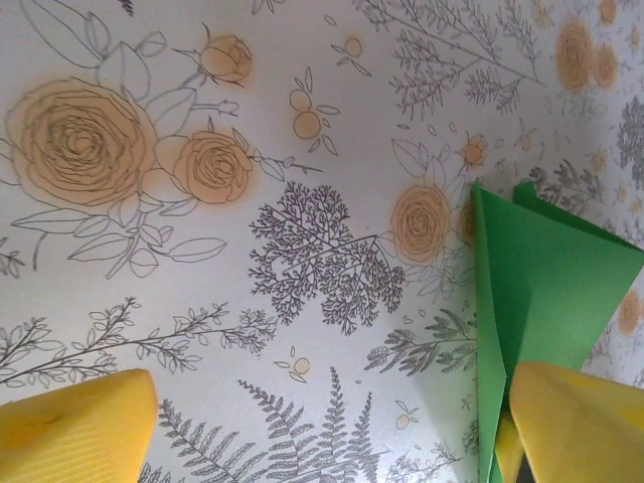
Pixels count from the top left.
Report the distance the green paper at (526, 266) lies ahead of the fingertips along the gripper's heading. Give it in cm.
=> 11.2 centimeters
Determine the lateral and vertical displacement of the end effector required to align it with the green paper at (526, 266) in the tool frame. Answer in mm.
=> 105 millimeters to the right and 30 millimeters down
